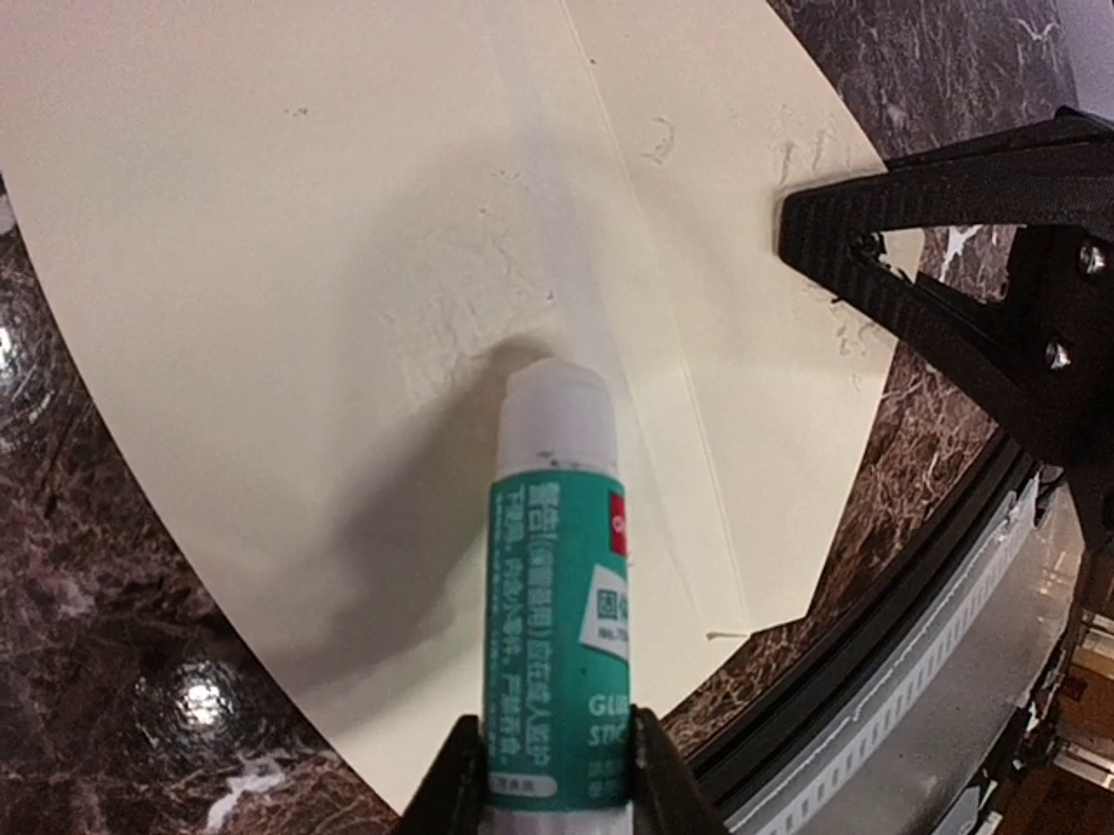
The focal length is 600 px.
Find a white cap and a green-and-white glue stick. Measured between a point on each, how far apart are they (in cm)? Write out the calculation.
White cap: at (559, 413), depth ≈ 9.3 cm
Green-and-white glue stick: at (554, 642), depth ≈ 7.8 cm
Gap across the image ≈ 3.2 cm
Depth gap = 9.3 − 7.8 = 1.5 cm
Straight-line distance = √(gap across the image² + depth gap²) = √(3.2² + 1.5²) = 3.5 cm
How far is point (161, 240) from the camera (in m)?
0.08
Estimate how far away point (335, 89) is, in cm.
8.7
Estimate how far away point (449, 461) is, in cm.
11.0
